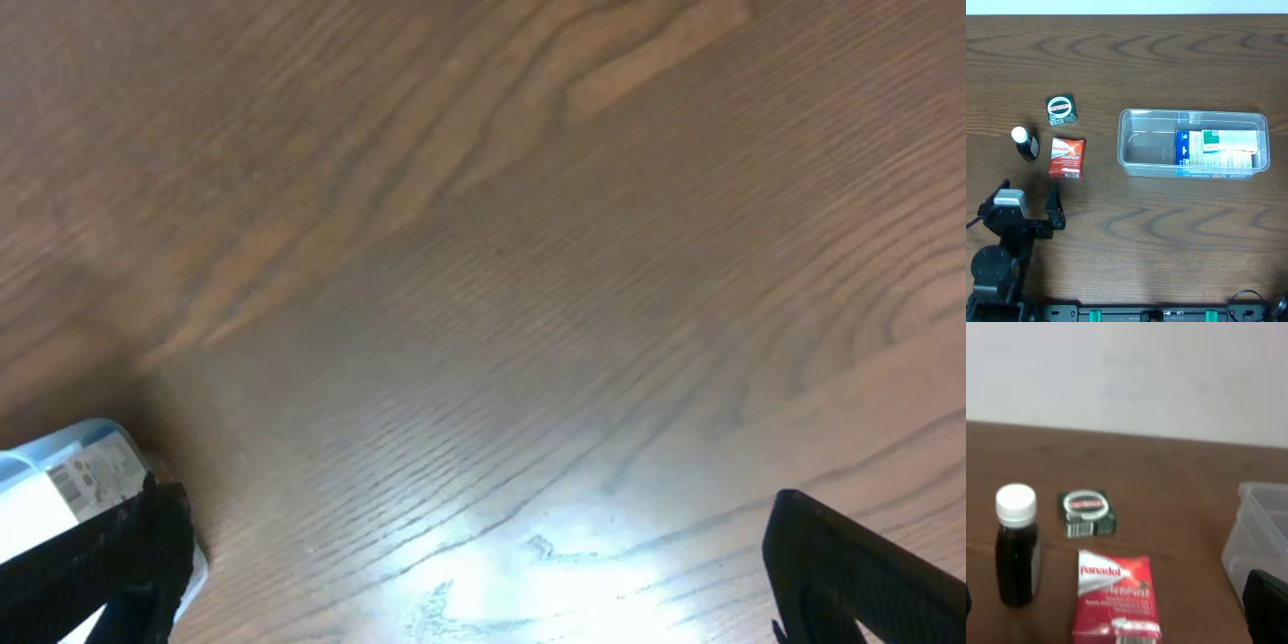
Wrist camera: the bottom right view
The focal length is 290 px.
- Does the bottle near <1016, 545> lie on the left-hand or right-hand side of the gripper?
- left
- what sideways move puts the gripper in line with the green package near <1086, 513>?
- 16 mm left
- hmm, the packet near <1115, 597>... left of my hand or right?
- right
